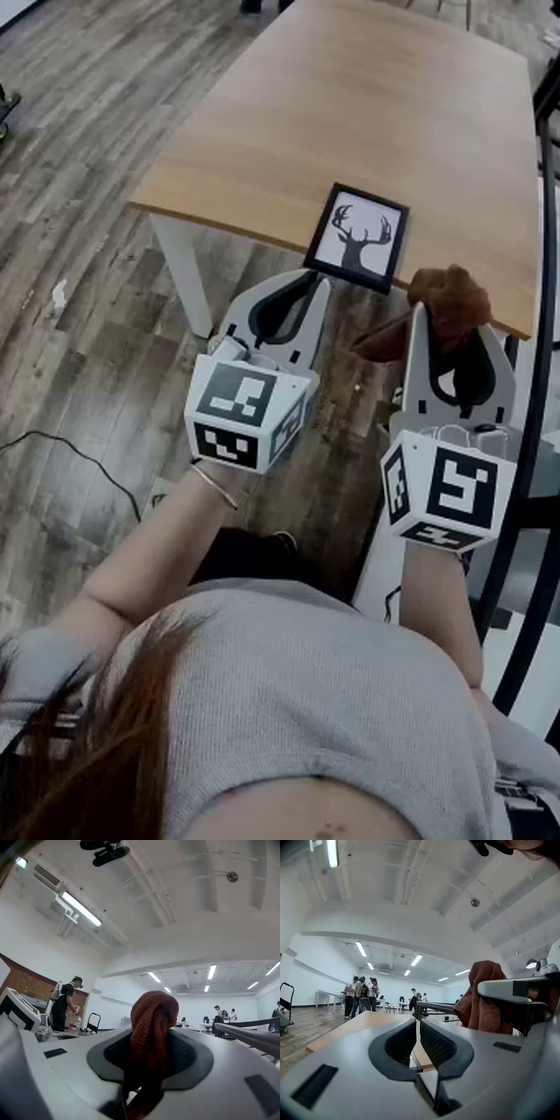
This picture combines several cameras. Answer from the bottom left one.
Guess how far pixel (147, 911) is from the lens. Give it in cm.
about 208.9 centimetres

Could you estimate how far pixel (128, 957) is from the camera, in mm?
about 2794 millimetres

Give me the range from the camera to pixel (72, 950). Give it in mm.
about 3022 millimetres

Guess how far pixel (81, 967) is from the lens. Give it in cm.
about 330.7 centimetres

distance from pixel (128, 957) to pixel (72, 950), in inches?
about 93.9 inches

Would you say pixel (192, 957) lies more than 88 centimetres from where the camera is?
yes

